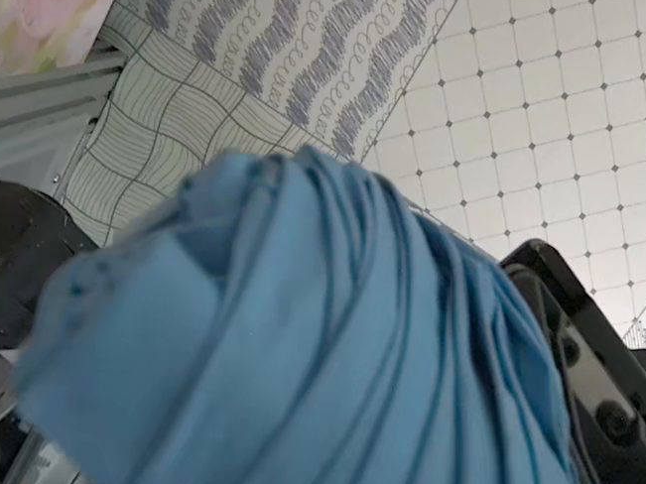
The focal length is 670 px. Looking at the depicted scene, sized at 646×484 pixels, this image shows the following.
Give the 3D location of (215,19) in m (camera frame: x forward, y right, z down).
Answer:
(0.701, -0.103, -0.216)

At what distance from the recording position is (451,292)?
0.100 m

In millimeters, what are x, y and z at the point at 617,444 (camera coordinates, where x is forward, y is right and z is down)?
(159, 73, 47)

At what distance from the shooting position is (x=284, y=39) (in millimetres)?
689

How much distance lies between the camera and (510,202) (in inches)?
26.89

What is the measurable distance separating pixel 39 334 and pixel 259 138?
648 millimetres

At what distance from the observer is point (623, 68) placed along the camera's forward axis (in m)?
0.612

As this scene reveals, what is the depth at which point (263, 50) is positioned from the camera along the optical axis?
0.698 meters

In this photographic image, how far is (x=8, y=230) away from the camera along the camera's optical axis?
412mm

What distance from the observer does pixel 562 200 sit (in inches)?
26.31

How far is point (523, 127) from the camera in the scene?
25.80 inches

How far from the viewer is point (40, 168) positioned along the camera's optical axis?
27.85 inches

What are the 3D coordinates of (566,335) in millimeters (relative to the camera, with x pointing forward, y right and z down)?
(174, 66, 24)
